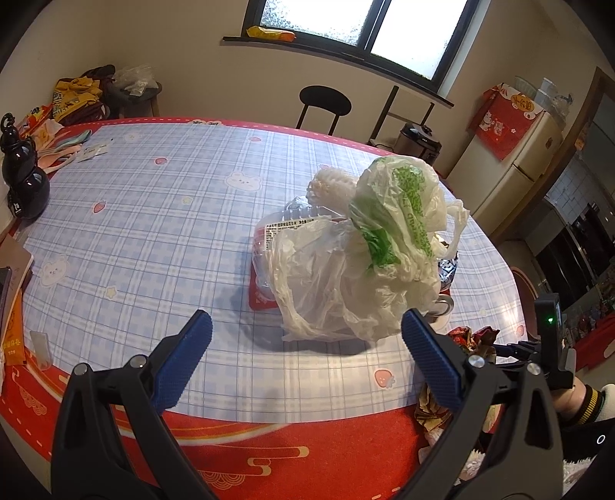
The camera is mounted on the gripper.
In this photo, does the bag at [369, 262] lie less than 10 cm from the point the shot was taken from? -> no
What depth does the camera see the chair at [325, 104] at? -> 95.3 cm
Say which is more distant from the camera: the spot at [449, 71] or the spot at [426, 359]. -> the spot at [449, 71]
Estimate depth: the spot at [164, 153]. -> 40.7 cm
